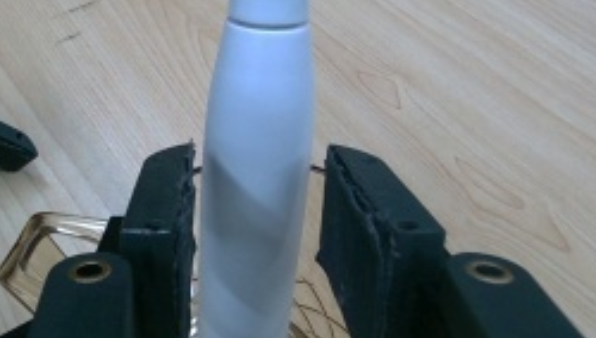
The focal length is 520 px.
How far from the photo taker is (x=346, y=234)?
0.290 ft

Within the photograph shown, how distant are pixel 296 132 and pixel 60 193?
7.07 inches

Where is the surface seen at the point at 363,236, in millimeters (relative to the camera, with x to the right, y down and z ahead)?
(10, 10, 82)

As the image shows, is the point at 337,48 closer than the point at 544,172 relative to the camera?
No

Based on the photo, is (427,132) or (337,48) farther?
(337,48)

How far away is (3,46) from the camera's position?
0.269 metres

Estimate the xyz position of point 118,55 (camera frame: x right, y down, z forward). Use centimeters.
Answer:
(-10.0, -6.3, 27.6)

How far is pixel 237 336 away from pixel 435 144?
18.1 centimetres

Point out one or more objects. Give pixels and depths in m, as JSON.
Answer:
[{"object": "toothbrush handle", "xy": [253, 141], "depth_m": 0.090}]

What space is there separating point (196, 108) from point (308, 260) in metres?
0.098

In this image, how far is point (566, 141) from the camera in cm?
28.4

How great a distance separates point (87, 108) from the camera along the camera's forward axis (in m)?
0.256

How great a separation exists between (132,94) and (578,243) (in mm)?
222

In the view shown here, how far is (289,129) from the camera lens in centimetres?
9.0

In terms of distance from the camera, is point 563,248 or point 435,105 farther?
point 435,105

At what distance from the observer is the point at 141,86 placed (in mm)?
267

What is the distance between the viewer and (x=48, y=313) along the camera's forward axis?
0.187 ft

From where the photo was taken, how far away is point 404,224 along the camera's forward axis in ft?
0.255
